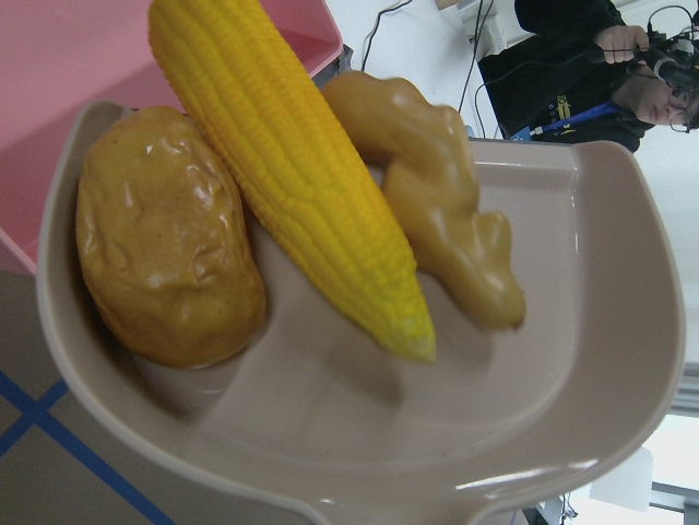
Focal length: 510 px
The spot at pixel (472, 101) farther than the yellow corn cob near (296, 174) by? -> Approximately 96.1 cm.
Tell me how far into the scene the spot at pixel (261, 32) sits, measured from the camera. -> The camera is 17.4 cm from the spot at pixel (261, 32).
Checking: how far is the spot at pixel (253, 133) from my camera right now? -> It's roughly 17.3 cm from the lens.
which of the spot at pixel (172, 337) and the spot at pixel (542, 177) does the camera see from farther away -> I'd go with the spot at pixel (542, 177).
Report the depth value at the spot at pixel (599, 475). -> 18.0 cm.
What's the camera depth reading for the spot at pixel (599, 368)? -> It's about 20.4 cm away.
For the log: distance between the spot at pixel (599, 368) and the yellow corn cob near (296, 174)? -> Straight line: 14.2 cm.
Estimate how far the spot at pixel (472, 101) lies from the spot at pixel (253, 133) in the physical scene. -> My estimate is 106.0 cm.
